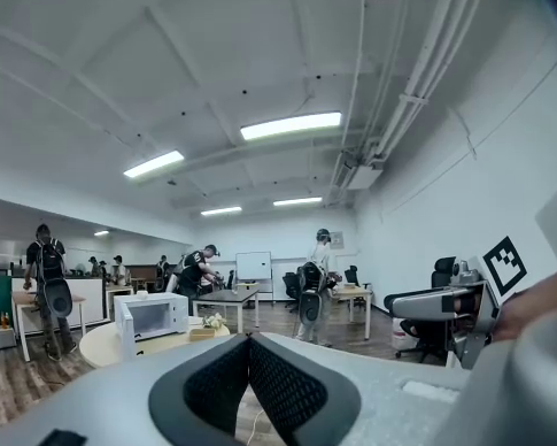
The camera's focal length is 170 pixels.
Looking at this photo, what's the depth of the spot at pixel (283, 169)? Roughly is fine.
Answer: Close to 15 feet.
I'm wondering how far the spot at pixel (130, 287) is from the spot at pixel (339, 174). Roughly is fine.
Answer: About 19 feet apart.
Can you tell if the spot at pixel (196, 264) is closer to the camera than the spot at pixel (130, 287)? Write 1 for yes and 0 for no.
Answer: 1
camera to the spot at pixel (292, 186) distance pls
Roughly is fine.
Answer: Estimated at 16 feet.
